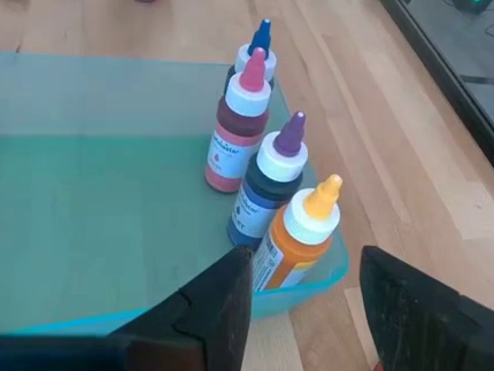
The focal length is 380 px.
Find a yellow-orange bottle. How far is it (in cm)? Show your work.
Location: (295, 245)
Edge pixels: (274, 220), (326, 249)
Size in pixels = sqrt((326 - 274)^2 + (249 - 220)^2) = 60 px
True size ≈ 3.2 cm
Distance = focal length * true size / size in pixels = 380 * 3.2 / 60 = 20.3 cm
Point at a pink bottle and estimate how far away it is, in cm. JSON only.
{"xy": [244, 101], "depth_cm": 23.3}
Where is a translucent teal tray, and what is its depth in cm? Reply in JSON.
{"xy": [66, 213], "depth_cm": 25.7}
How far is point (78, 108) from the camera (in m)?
0.300
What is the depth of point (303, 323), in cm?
26.1
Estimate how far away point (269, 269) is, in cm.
22.3
